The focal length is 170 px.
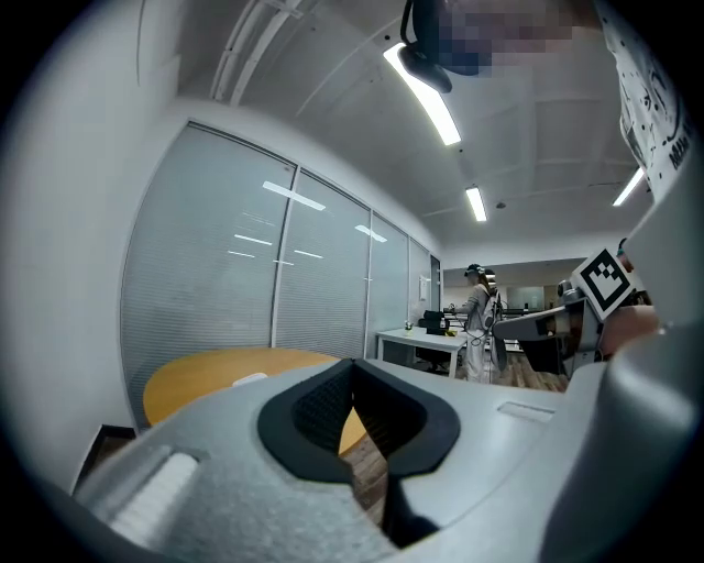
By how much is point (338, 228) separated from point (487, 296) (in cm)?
204.7

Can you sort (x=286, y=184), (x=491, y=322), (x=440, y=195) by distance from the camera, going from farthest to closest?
1. (x=440, y=195)
2. (x=491, y=322)
3. (x=286, y=184)

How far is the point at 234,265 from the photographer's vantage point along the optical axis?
103.6cm

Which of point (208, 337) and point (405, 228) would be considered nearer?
point (208, 337)

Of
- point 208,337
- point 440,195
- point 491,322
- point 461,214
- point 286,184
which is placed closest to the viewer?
point 208,337

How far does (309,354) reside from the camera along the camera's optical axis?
107.7 cm

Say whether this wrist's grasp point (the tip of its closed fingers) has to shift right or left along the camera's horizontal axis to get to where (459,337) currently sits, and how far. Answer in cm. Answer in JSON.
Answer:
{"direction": "right", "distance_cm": 132.1}

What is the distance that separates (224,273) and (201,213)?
1.487ft

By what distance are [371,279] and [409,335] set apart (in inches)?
33.33

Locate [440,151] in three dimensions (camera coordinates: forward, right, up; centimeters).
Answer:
(222.6, 158.4, 225.9)

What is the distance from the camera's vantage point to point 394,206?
2745 mm

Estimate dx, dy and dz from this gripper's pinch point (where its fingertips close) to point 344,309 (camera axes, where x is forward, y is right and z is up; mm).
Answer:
(1634, -57, -254)

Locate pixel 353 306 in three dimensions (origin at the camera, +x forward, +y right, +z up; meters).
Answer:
(1.842, 0.048, -0.287)

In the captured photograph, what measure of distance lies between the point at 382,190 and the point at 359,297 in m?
1.835

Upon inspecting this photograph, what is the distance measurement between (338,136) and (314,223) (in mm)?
1472

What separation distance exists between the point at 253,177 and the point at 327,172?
0.878 meters

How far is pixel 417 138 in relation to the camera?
6.731 ft

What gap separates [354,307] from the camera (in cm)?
184.8

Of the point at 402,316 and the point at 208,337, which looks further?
the point at 402,316

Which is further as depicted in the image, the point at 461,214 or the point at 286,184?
the point at 461,214

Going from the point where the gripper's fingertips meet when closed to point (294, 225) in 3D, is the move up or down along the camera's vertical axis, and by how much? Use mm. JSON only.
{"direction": "up", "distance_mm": 540}

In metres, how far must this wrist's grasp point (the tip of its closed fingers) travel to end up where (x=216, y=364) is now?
0.946

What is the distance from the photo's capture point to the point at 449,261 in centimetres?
441.6

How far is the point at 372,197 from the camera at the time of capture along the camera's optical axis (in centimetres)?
228.1

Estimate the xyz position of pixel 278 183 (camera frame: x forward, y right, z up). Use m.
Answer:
(1.285, -0.627, 0.872)

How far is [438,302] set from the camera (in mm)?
4153

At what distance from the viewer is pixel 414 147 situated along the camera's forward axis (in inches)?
88.35
